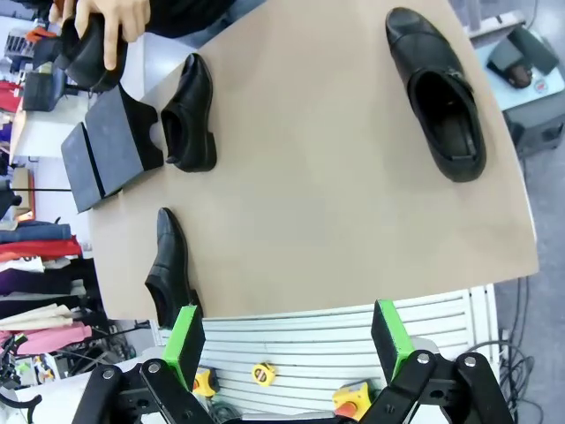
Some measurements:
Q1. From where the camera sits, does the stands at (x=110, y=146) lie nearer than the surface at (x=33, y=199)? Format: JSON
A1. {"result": true}

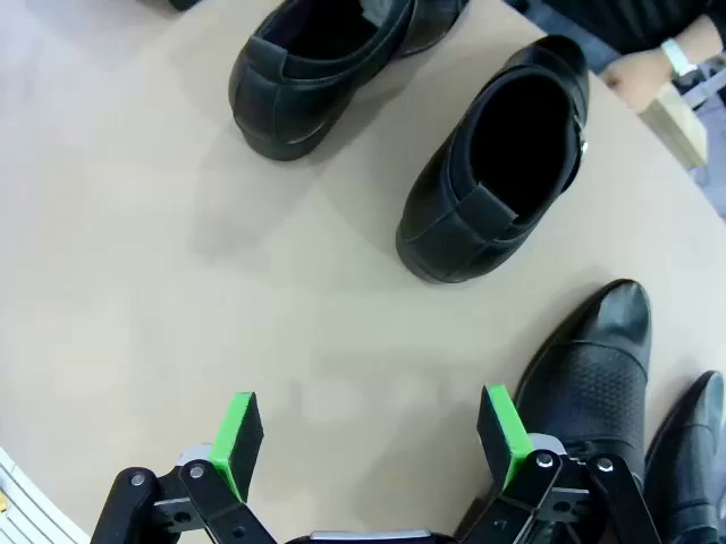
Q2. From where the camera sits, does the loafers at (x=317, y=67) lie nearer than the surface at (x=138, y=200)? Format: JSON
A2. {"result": true}

